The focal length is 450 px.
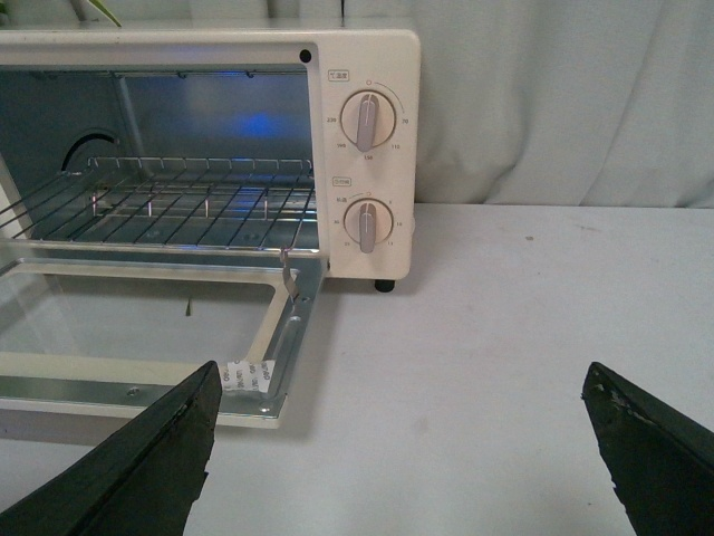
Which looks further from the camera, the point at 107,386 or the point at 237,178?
the point at 237,178

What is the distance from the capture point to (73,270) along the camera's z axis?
34.6 centimetres

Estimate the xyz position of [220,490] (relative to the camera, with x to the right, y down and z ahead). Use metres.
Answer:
(-0.071, 0.113, 0.229)

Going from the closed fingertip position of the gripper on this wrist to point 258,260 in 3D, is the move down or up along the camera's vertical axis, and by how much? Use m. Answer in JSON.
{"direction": "up", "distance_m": 0.032}

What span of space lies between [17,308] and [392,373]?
30.8cm

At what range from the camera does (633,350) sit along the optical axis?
32.9 cm

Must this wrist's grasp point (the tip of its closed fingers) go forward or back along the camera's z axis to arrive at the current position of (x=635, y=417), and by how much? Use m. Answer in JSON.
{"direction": "back", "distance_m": 0.018}

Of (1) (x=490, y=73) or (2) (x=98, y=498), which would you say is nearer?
(2) (x=98, y=498)

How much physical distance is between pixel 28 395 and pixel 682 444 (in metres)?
0.28

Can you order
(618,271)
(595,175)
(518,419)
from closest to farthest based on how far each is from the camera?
(518,419)
(618,271)
(595,175)

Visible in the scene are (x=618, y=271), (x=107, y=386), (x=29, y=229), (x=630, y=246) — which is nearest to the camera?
(x=107, y=386)

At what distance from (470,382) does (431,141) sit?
0.29 meters

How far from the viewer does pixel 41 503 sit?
61mm

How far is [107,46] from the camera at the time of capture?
0.27m

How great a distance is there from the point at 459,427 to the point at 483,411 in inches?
0.85

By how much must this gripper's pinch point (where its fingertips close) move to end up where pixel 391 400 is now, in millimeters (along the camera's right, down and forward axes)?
(14, 59, 184)

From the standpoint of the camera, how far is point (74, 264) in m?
0.35

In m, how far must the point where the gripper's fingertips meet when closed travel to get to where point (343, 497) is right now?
0.16

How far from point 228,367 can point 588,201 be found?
1.548 ft

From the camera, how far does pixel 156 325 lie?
342mm

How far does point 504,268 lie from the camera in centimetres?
42.3

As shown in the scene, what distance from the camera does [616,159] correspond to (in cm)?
49.7

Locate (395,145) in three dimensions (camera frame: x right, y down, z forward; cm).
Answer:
(2.5, -8.4, 29.2)

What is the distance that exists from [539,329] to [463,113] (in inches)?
9.84

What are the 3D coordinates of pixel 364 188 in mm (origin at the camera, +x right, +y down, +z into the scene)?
(5, -59, 309)

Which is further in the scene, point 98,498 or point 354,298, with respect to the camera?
point 354,298

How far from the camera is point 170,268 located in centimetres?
34.6
